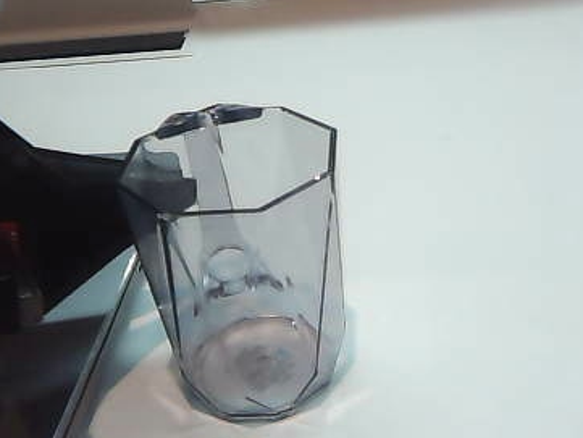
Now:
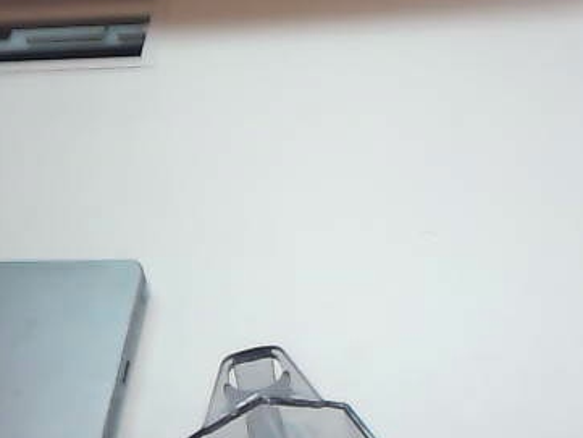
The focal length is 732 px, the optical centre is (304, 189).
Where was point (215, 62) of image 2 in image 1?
[245, 49]
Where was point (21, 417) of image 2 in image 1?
hidden
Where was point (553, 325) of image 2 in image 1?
[566, 191]
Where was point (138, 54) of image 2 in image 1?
[178, 47]
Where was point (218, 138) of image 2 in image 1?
[246, 92]
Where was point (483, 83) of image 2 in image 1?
[493, 49]
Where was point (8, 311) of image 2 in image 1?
hidden
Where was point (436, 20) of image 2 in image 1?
[449, 16]
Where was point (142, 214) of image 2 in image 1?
hidden
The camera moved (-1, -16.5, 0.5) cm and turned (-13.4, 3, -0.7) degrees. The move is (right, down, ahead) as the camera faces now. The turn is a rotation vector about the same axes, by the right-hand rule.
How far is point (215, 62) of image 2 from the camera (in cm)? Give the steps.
Same point in image 1: (245, 49)
Lens distortion: small
Corrected for the turn = (245, 49) rotated by (13.4, -3, 0.7) degrees = (203, -143)
Parallax in y = -143 - 62 = -205 px
Pixels from centre = -143 - 189 = -332 px
Depth = (focal length * move down - pixels from centre * move ahead) / parallax = (732 * (-16.5) - (-332) * 0.5) / (-205) = (-12078 - (-166)) / (-205) = -11912 / (-205) = 58.1 cm
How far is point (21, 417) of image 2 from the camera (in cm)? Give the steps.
Same point in image 1: hidden, so can't triangulate
Depth by eye ~ 34.9 cm
